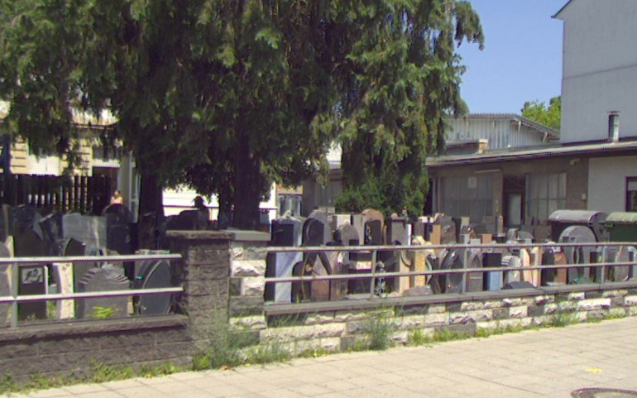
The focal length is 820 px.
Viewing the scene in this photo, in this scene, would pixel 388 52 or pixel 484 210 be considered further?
pixel 484 210

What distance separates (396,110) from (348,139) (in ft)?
2.69

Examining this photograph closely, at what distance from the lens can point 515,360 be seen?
26.1 ft

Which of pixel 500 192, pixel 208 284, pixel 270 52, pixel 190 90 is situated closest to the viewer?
pixel 208 284

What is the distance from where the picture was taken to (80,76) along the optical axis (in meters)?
11.6

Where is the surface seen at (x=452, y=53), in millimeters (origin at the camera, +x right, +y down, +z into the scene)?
(1994, -2093, 12425)

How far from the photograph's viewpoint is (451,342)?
28.8ft

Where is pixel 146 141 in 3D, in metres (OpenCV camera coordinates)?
(-2.86, -0.91, 13.67)

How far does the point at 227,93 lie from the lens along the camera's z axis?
11.8m

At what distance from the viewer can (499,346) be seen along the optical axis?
8.68 meters

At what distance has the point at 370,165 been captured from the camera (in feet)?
47.0

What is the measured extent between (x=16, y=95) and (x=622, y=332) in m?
11.2

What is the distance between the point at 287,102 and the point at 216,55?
4.93 feet

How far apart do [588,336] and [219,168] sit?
9.87 metres

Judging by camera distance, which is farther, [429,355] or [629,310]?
[629,310]

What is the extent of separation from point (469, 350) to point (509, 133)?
4176 centimetres

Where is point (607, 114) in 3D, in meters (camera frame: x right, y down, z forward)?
(12.10, -3.39, 34.86)

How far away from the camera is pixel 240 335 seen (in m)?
7.08

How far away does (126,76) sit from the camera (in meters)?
11.8

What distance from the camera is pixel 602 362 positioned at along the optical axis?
819cm

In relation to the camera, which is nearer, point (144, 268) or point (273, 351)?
point (273, 351)

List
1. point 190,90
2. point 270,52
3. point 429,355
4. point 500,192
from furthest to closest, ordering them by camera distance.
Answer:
point 500,192
point 190,90
point 270,52
point 429,355

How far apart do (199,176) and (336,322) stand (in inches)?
474
